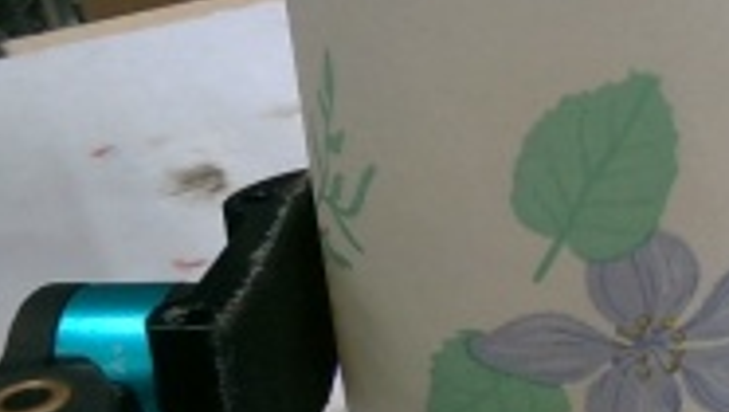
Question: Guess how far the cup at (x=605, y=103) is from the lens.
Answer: 66 mm.

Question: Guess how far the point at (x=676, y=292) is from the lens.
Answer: 71 mm.

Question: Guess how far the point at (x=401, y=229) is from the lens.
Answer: 79 mm.

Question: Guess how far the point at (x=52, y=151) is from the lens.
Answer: 371 mm.

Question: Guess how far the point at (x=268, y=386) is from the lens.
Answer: 83 mm.

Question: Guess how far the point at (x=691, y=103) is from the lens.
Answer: 65 mm.

